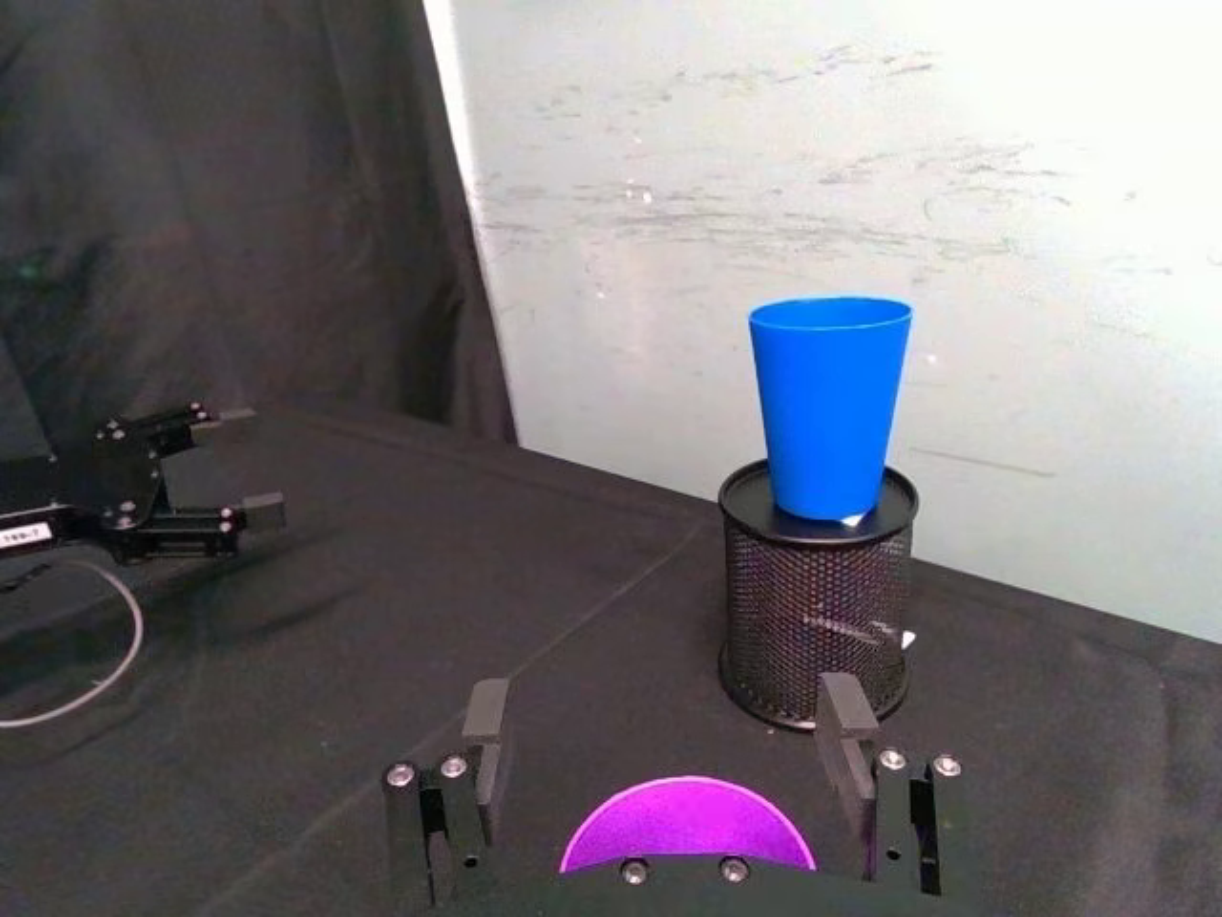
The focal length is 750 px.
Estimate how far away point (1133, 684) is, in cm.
34.0
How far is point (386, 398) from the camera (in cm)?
99.7
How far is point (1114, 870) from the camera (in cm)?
25.9
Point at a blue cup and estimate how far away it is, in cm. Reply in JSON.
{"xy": [829, 354], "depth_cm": 27.4}
